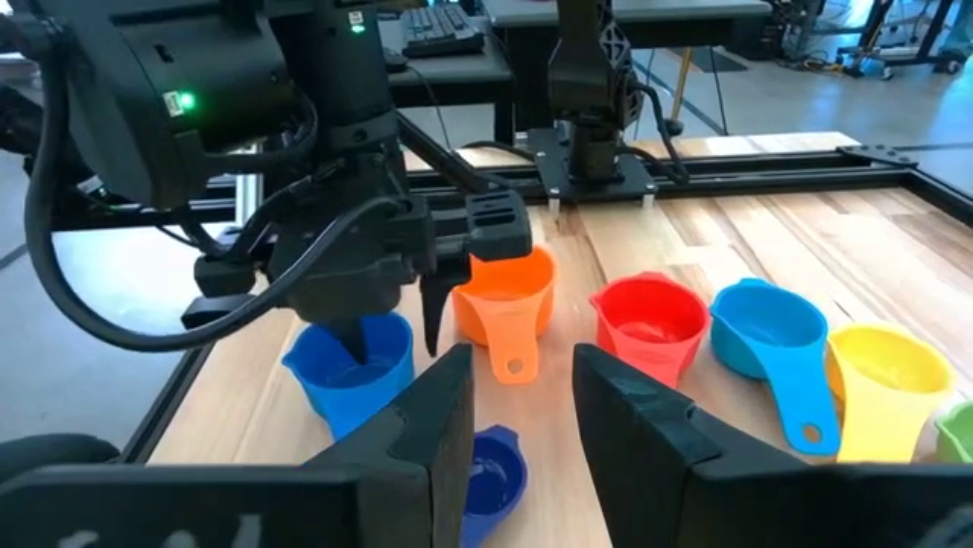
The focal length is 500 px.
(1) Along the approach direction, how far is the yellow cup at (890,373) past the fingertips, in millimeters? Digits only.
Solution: 191
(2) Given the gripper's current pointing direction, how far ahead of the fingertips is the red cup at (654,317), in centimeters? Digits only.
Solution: 24.8
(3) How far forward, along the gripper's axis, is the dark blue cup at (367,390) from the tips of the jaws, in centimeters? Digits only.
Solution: 15.1
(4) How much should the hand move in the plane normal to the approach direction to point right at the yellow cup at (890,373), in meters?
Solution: 0.261 to the right, 0.122 down
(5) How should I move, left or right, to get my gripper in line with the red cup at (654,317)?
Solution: right
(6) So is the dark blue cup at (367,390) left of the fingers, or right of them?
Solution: left
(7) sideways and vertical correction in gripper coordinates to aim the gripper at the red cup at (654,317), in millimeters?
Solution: 117 to the right, 107 down
